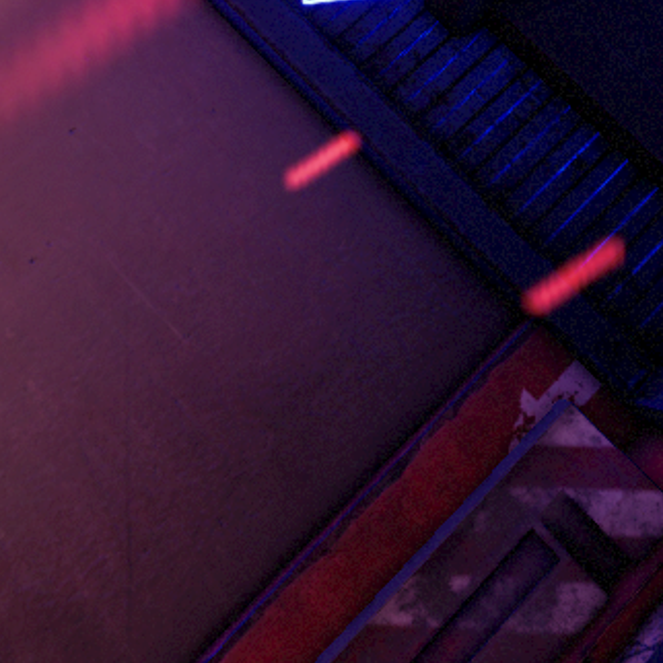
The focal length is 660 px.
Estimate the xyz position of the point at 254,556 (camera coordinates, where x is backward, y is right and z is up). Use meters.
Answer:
(-6.20, -0.59, -1.83)

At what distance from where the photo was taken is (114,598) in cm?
619

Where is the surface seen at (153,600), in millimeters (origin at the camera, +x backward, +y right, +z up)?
(-6185, -1380, -2102)

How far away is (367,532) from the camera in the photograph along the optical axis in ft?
18.3

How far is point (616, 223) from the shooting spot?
17.8ft

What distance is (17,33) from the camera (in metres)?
6.65

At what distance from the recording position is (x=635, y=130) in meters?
5.07

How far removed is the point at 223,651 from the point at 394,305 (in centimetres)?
295

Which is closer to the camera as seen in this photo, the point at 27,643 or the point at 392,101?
the point at 392,101

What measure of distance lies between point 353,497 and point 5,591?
2.84 m

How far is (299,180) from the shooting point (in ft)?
20.8

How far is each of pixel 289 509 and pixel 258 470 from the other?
428 millimetres

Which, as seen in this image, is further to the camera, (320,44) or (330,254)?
(330,254)

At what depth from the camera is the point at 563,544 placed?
162 inches

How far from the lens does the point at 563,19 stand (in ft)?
16.9

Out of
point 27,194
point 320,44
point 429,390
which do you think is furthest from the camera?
point 27,194

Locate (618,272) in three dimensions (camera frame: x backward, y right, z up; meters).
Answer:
(-5.42, 2.50, 0.51)

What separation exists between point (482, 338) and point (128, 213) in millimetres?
3530

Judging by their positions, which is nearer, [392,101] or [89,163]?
[392,101]

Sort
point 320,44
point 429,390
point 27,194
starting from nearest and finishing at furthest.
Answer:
point 320,44 < point 429,390 < point 27,194

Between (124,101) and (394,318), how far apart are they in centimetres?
338

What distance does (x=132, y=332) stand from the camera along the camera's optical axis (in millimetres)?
6397

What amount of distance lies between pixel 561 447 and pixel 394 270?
258 centimetres
